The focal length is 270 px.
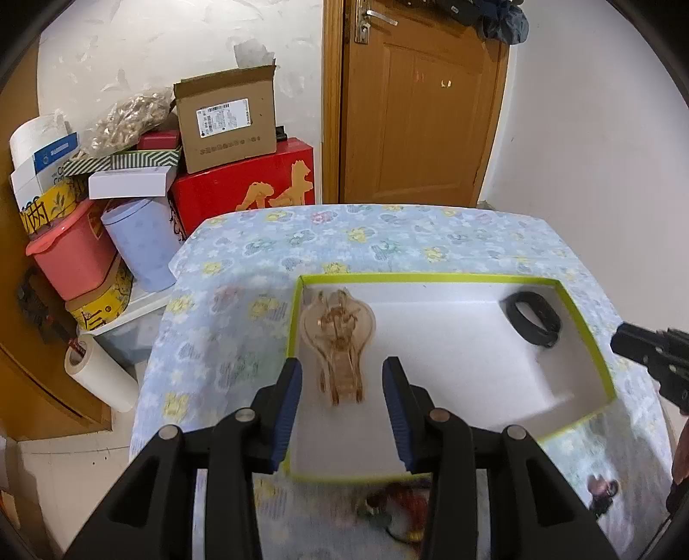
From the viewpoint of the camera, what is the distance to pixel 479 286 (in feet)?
0.74

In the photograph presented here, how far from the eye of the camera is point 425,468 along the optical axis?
65mm

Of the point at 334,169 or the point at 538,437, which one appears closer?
the point at 538,437

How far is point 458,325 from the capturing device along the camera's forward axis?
21.9 centimetres

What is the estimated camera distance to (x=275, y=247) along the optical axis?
0.29m

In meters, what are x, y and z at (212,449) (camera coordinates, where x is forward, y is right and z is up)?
(0.058, -0.036, -0.043)

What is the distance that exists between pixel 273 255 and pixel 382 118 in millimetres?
780

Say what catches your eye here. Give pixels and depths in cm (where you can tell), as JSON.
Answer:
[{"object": "pink bin", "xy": [73, 254]}, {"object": "wooden door", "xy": [414, 107], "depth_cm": 77.1}, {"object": "black bracelet", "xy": [534, 316]}, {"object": "paper roll", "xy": [99, 374]}]

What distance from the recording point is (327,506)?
0.406 feet

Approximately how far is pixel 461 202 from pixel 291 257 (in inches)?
50.52

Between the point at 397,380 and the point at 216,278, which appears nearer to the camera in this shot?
the point at 397,380

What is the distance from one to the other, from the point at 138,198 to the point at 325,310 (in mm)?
569

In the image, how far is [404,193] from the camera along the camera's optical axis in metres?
1.05

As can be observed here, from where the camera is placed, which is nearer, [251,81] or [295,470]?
[295,470]

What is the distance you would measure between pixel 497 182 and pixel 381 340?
144.9 centimetres

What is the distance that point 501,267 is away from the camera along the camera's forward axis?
0.28 meters

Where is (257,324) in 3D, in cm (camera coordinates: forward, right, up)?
(21.8, -7.2, -2.4)

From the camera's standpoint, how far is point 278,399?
3.39 inches
